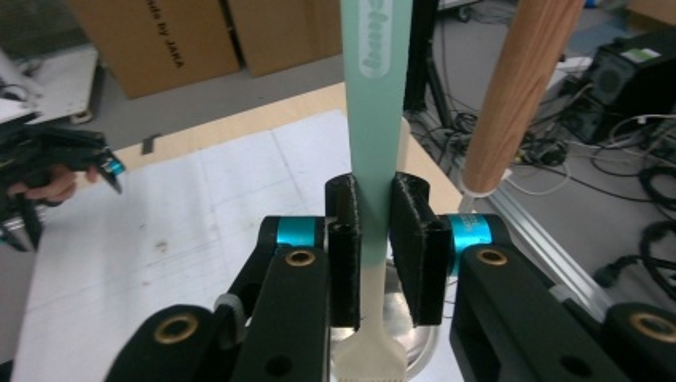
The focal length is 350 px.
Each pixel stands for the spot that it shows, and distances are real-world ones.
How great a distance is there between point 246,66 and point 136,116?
64.6 centimetres

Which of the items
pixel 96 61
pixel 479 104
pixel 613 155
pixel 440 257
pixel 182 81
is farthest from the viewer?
pixel 96 61

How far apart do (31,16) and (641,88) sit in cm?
324.8

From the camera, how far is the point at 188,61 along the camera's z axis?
1805mm

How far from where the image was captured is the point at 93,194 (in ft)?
1.80

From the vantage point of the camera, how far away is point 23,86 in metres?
1.75

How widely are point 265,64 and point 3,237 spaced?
5.659ft

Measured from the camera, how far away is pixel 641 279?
1039 mm

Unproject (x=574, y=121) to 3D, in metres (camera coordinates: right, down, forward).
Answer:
(0.983, -0.286, 1.432)

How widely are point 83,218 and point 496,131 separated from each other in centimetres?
59.4

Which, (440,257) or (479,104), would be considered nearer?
(440,257)

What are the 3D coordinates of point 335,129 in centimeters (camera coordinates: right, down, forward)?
(-0.5, -10.6, 60.6)

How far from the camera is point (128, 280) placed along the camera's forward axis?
445 millimetres

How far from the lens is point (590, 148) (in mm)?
1402

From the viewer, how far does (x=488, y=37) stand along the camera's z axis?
6.701 ft

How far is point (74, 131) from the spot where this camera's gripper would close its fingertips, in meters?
0.40

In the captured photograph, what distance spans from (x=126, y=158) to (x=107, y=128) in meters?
1.33

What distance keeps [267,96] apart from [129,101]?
747 millimetres

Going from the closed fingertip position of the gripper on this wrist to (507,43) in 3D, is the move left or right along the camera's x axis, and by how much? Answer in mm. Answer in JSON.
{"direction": "right", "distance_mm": 44}

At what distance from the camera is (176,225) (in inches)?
19.60

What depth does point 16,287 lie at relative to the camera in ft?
1.58

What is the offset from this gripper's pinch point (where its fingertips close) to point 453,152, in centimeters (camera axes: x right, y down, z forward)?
(45.7, -16.2, 129.2)

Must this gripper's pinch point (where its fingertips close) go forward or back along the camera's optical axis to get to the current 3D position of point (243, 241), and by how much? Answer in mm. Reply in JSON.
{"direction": "forward", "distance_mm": 360}

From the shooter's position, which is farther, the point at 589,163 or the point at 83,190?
the point at 589,163

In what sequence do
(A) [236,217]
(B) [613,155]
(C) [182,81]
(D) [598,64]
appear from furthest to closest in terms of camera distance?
(C) [182,81] → (B) [613,155] → (D) [598,64] → (A) [236,217]

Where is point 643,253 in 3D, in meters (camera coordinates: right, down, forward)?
(0.866, 0.181, 0.977)

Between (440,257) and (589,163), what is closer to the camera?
(440,257)
